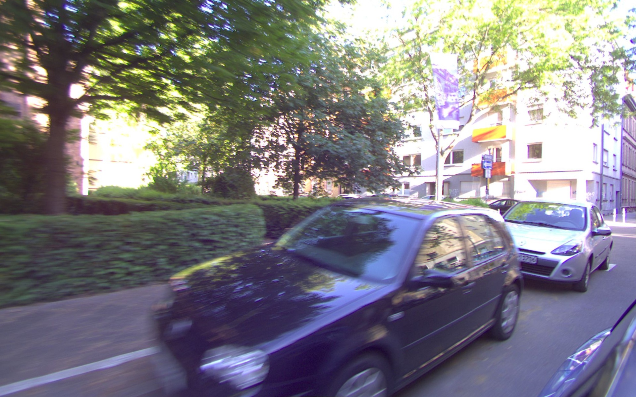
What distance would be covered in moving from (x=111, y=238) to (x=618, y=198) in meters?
40.2

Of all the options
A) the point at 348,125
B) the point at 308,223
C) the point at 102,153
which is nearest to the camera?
the point at 308,223

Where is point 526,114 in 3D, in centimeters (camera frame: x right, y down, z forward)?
(1626, -586, 2508)

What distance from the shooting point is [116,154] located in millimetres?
43586

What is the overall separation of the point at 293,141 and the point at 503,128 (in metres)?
20.0

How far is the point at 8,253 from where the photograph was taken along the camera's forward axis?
363 cm

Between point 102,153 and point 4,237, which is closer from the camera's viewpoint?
point 4,237

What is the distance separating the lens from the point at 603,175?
2595cm

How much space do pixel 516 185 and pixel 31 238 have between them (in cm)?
2898

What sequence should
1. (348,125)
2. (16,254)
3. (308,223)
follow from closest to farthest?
1. (308,223)
2. (16,254)
3. (348,125)

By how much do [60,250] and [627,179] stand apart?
4656 centimetres

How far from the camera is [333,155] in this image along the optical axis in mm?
10730

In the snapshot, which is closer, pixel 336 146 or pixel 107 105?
pixel 107 105

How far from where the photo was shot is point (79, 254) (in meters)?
4.07

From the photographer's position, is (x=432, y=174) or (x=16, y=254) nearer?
(x=16, y=254)

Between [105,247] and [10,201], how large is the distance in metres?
6.74

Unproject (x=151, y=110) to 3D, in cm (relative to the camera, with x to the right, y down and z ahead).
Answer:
(-382, -191, 774)

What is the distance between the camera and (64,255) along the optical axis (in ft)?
12.9

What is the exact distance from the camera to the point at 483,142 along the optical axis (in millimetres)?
27466

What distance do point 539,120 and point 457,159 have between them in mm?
9602

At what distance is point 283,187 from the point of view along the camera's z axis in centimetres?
1951

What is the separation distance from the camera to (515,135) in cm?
2567

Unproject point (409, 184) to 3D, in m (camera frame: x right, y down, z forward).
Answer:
(10.67, -1.07, 36.60)
